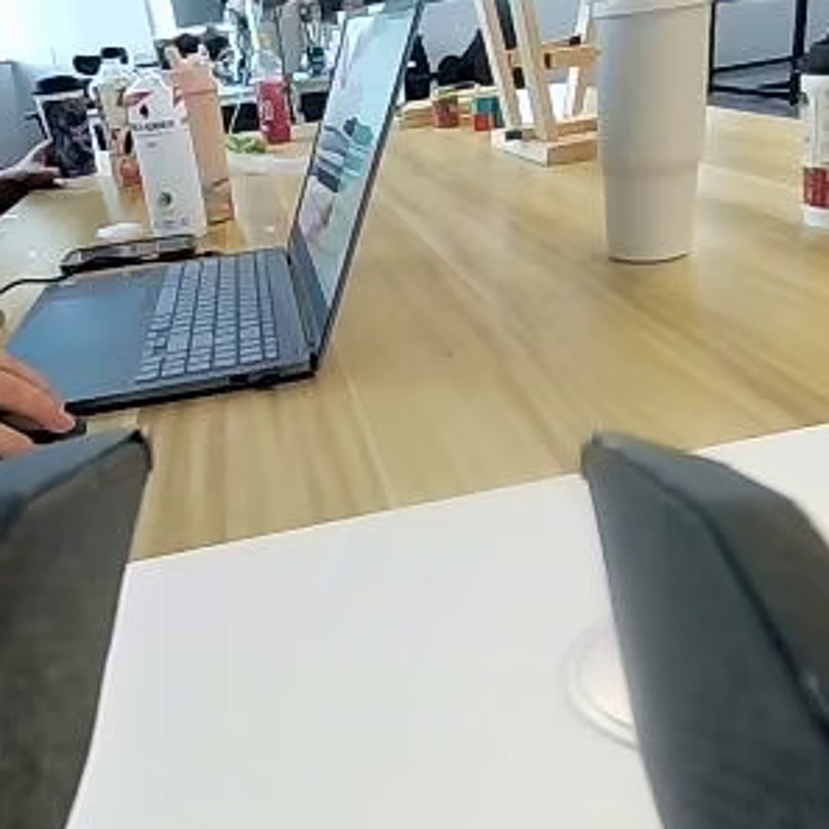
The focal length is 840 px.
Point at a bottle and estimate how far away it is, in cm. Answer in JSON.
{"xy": [154, 113], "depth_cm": 87.0}
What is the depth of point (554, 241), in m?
0.705
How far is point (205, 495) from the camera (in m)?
0.417
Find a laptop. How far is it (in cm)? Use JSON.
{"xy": [221, 322], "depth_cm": 61.3}
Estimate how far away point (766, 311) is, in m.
0.518
